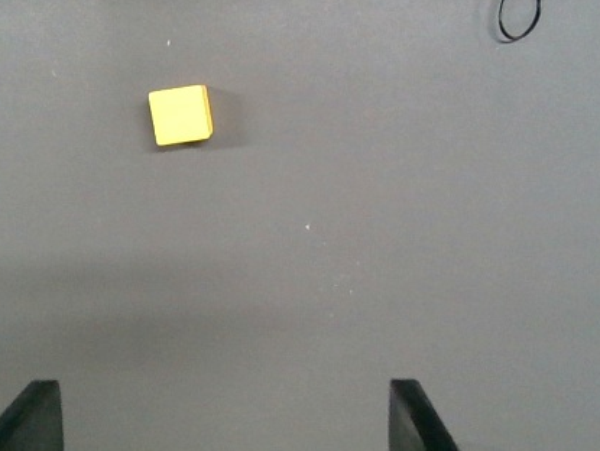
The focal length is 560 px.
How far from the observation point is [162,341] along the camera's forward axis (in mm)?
613

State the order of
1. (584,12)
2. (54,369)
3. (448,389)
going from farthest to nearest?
(448,389)
(54,369)
(584,12)

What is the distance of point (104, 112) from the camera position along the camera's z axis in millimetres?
551

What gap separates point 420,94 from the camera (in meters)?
0.57

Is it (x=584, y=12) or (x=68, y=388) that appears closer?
(x=584, y=12)

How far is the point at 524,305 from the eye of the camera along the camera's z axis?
2.087ft

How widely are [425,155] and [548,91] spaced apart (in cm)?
13.8

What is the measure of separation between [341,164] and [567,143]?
9.20 inches

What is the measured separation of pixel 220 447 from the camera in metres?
0.65

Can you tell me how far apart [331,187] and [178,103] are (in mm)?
181

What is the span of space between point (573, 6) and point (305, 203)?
0.33 m

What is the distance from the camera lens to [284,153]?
576 millimetres

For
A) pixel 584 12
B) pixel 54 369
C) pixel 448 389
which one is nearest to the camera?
pixel 584 12

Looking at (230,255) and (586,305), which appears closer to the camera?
(230,255)

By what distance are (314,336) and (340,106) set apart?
250 mm

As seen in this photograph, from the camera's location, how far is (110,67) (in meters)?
0.54

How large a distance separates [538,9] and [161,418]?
1.937 feet

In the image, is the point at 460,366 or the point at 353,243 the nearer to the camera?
the point at 353,243

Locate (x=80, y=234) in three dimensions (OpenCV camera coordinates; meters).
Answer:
(-0.234, 0.010, 0.578)

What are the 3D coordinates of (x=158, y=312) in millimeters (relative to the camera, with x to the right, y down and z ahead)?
(-156, 96, 605)

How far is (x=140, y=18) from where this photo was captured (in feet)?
1.75

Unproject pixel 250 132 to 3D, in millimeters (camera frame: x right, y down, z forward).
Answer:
(-51, -96, 568)

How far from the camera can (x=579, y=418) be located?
67.4cm
